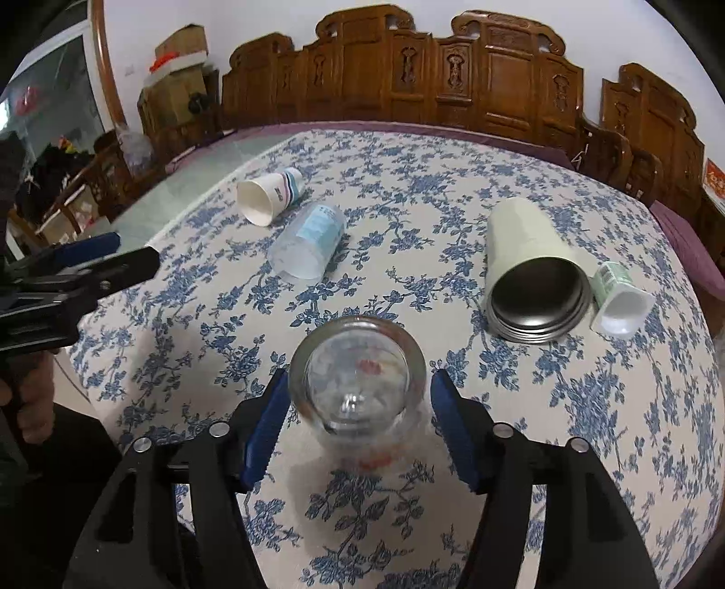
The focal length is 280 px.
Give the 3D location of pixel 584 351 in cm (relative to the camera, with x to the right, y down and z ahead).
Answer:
(21.0, 4.3, 19.7)

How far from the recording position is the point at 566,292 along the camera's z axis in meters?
0.193

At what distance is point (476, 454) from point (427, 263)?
0.775 ft

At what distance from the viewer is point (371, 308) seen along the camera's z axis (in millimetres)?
253

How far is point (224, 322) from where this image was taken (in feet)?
0.844

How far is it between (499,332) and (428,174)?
324 mm

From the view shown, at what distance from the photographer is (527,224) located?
0.195 meters

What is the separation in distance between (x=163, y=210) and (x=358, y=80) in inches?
44.96

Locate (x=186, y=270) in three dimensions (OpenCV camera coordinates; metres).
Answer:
(-0.235, -0.047, 0.321)

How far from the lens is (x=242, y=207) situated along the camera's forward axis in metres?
0.359

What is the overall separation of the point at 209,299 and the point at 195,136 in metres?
1.766

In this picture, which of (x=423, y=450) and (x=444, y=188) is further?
(x=444, y=188)

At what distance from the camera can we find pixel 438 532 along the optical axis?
130mm

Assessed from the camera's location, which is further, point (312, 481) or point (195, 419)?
point (195, 419)

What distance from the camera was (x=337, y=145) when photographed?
571mm

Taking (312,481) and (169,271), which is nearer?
(312,481)

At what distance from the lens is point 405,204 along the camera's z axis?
1.200 feet

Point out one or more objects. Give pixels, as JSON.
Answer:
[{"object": "small white-green cup", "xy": [619, 301]}, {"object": "clear glass cup", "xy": [358, 376]}]
